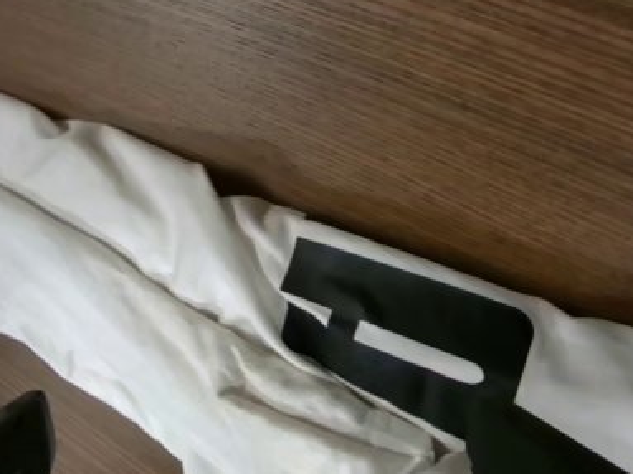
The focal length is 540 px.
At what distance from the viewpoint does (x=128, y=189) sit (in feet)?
0.756

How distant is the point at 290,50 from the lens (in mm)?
199

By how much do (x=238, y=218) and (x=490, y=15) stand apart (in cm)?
11.3

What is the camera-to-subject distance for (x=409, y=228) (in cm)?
20.3

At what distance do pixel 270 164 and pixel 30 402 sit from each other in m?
0.147

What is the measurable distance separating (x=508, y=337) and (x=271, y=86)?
12.3 cm

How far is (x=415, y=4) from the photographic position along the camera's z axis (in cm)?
18.0

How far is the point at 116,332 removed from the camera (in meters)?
0.241

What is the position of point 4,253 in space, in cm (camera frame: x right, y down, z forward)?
(-16.5, 0.9, 27.1)

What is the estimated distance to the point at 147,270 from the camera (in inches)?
9.13

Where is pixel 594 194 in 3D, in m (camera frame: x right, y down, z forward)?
(0.088, -0.014, 0.178)

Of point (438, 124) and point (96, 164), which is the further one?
point (96, 164)

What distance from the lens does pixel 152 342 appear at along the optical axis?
23.1 centimetres

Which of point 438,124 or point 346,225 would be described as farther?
point 346,225

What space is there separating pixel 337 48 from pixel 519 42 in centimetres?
6.0

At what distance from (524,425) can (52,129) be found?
0.244m

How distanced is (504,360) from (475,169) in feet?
0.210

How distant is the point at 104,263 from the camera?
239 millimetres

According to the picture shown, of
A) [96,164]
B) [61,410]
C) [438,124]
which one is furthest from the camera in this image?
[61,410]

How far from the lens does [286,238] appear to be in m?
0.202

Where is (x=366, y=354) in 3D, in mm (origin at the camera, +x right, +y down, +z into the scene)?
(17, 41, 189)

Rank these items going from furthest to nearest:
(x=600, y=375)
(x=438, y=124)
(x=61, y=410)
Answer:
(x=61, y=410) > (x=438, y=124) > (x=600, y=375)

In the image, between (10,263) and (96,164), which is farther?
(10,263)
